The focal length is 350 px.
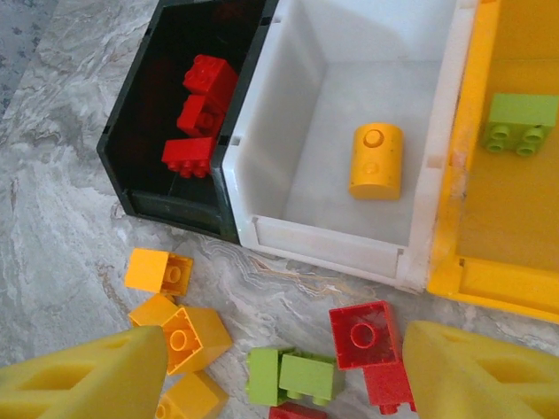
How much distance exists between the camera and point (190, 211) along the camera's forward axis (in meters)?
0.26

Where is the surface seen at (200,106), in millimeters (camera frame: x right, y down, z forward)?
(-67, -88, 295)

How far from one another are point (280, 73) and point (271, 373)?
190 mm

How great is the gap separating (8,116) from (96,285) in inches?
13.58

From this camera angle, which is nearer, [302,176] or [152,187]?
[302,176]

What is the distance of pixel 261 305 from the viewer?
0.26 m

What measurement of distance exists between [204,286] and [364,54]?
0.737 feet

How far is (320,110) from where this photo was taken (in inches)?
11.11

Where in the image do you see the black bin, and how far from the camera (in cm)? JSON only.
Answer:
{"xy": [174, 210], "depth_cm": 26.5}

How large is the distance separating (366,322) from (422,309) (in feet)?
0.16

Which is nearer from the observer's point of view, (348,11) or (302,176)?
(348,11)

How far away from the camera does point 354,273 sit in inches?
8.11

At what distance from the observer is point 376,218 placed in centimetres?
23.9

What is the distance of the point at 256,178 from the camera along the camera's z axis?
0.22 meters

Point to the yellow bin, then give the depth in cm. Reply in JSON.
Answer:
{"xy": [493, 283], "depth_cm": 16.6}

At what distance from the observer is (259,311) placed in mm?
256

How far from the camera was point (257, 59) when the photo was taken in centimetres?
22.3

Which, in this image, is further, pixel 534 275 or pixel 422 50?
pixel 422 50

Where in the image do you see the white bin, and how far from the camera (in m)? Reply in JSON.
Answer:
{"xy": [324, 249], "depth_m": 0.208}

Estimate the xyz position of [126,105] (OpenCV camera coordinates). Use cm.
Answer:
(-12.0, -8.1, 27.0)
